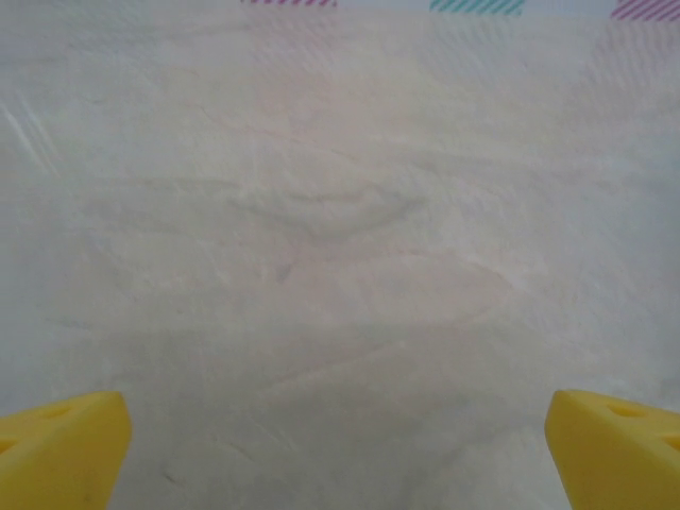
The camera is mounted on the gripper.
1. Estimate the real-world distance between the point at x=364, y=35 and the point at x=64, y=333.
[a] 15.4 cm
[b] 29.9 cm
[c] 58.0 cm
[b]
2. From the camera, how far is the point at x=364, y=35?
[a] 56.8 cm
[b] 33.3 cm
[b]
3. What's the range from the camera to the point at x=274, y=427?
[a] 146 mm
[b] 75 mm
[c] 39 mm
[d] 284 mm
[a]
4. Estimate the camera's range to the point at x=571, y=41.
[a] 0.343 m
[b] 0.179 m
[a]
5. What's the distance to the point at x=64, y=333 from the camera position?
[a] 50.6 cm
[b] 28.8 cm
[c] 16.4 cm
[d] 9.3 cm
[c]
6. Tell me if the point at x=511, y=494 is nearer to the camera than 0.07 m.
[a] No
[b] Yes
[a]
